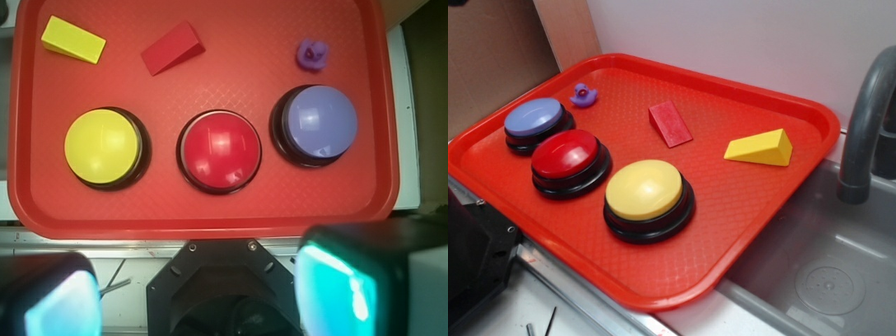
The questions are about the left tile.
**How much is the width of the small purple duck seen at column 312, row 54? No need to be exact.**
approx. 3 centimetres

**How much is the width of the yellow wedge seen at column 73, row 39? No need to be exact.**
approx. 3 centimetres

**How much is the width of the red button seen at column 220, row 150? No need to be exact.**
approx. 8 centimetres

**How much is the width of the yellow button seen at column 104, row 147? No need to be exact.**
approx. 7 centimetres

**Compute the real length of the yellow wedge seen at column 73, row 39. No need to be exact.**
approx. 6 centimetres

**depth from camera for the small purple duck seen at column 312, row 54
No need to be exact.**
approx. 28 centimetres

